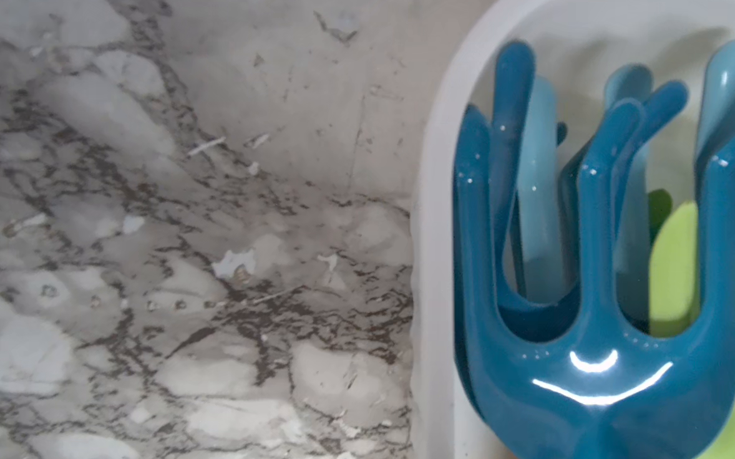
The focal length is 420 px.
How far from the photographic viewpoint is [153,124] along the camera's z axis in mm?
140

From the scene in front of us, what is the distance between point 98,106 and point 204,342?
71 mm

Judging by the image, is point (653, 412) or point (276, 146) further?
point (276, 146)

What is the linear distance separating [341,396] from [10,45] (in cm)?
13.3

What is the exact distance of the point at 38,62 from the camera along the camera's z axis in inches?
5.41

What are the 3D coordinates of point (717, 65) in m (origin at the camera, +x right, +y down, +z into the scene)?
(0.085, -0.037, 0.093)

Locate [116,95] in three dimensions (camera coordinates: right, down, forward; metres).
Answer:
(-0.071, -0.036, 0.139)

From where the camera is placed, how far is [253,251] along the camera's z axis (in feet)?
0.463

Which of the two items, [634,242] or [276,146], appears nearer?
[634,242]

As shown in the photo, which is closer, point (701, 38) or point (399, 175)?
point (701, 38)

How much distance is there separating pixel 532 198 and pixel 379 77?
0.237 feet

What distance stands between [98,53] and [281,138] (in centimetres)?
5.3

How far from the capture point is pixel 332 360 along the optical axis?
142 mm

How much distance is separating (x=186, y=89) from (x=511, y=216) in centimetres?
10.4

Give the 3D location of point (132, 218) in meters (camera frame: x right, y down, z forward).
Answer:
(-0.068, -0.002, 0.138)

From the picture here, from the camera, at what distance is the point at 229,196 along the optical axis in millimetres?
141

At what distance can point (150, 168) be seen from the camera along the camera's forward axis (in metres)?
0.139

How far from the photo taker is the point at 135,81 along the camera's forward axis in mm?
140

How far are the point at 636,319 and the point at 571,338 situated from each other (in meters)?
0.023

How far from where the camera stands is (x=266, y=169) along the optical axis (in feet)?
0.467

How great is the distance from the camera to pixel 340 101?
145 mm
